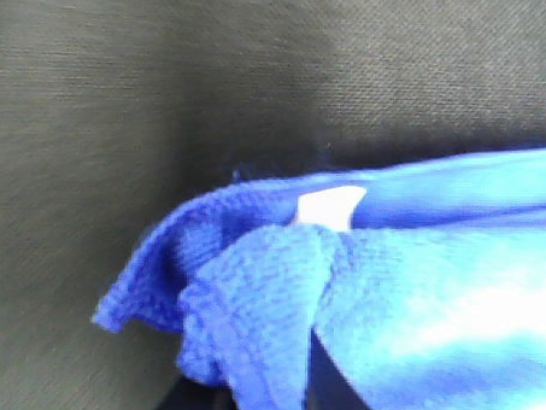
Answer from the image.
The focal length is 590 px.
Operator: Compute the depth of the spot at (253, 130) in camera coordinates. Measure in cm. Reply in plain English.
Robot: Approximately 18.9 cm.
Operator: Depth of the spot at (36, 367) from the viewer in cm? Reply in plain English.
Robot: Close to 18.5 cm.
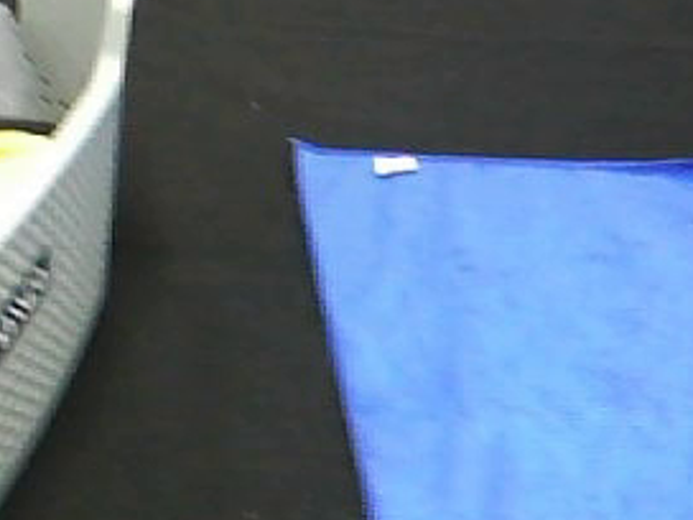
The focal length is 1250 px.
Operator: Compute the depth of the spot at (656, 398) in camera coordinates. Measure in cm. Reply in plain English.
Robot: Approximately 61.8 cm.
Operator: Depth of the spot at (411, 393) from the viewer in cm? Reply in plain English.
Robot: Close to 60.0 cm.
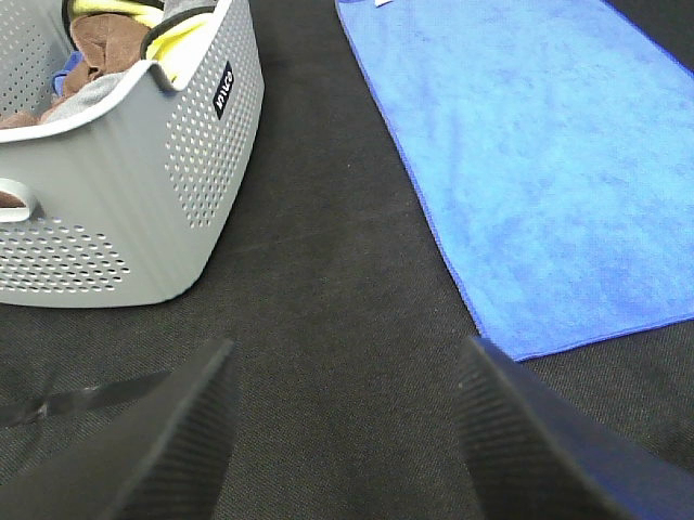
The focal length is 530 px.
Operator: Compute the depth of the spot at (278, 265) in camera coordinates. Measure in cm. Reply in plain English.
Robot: Approximately 44.1 cm.
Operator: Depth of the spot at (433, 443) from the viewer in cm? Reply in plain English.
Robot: Close to 33.7 cm.
